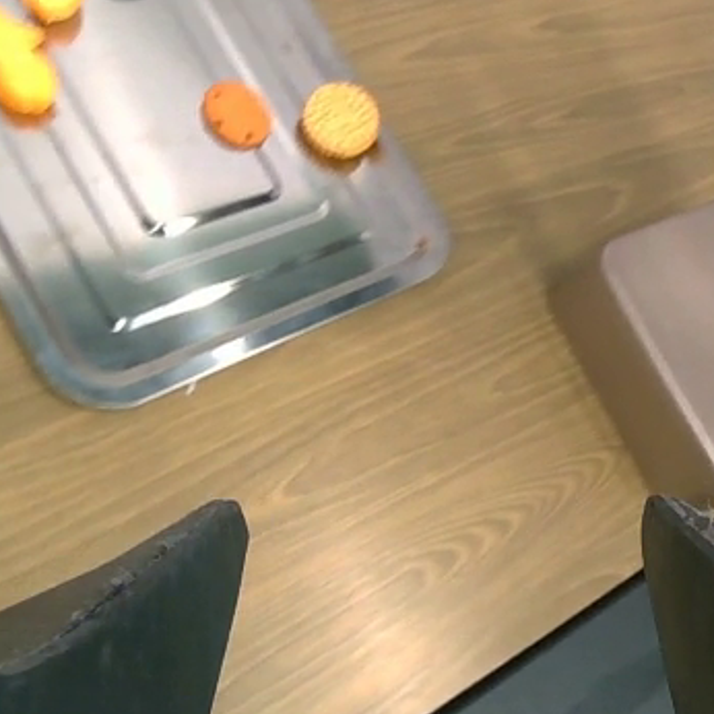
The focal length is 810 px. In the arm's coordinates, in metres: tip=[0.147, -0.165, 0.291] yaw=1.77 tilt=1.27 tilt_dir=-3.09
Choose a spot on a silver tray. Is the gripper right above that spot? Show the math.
Silver tray: pixel (151, 254)
Where the gripper would land: (206, 646)
Gap right in the image: about -0.050 m
Gap up in the image: about 0.210 m
Image right, in the arm's axes = (cos(yaw), sin(yaw)) = (cos(1.77), sin(1.77)) = (-0.198, 0.980)
Image up, in the arm's axes = (-sin(yaw), cos(yaw)) = (-0.980, -0.198)
Move = gap right * image right + gap up * image up = -0.050 * (-0.198, 0.980) + 0.210 * (-0.980, -0.198) = (-0.196, -0.091) m
Target = tip + move = (0.147, -0.165) + (-0.196, -0.091) = (-0.049, -0.256) m
Length of the move = sqrt((-0.196)^2 + (-0.091)^2) = 0.216 m
Lined up (within 0.02 m)? 0.216 >= 0.02, so no
